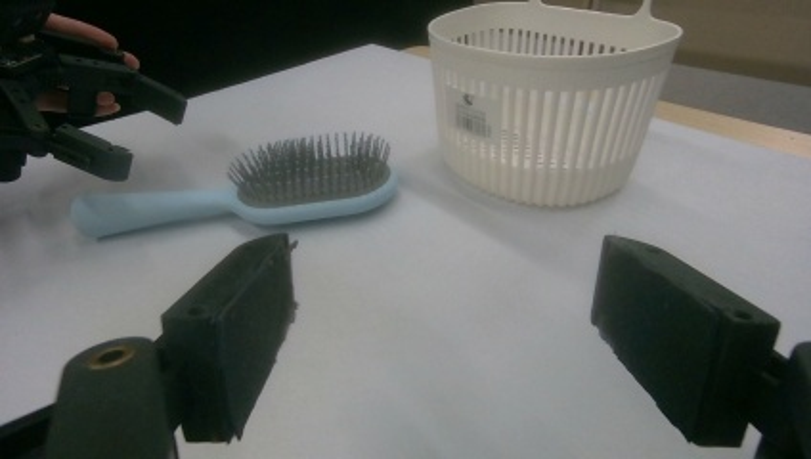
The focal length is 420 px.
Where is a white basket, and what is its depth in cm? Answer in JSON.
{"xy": [549, 71], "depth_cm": 22.3}
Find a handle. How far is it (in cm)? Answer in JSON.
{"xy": [106, 215], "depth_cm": 28.4}
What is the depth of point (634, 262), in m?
0.086
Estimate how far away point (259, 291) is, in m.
0.075
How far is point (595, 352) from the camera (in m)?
0.194
